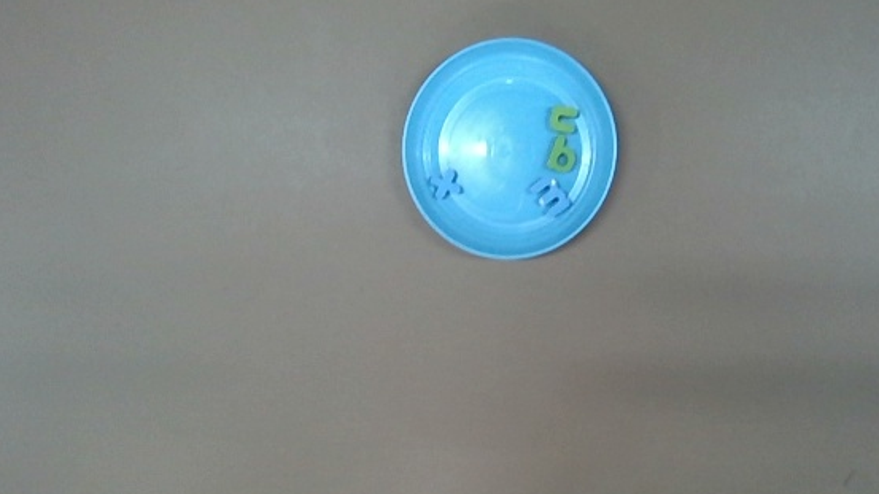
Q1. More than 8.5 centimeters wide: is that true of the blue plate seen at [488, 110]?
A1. Yes

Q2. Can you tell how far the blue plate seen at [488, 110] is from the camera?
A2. Roughly 0.583 meters.

